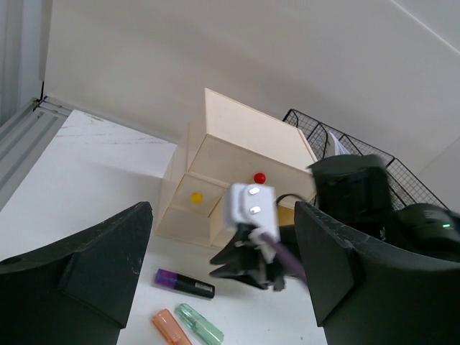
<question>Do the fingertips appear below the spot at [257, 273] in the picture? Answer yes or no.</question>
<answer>no</answer>
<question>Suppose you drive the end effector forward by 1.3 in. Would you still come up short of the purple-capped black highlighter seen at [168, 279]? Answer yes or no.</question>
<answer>yes</answer>
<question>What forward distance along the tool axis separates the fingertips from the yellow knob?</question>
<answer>7.4 in</answer>
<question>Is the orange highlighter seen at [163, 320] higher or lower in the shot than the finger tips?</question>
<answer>lower</answer>
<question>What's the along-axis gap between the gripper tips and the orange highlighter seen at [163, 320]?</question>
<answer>0.5 in</answer>
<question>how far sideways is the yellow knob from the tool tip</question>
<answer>left: 2.0 in</answer>
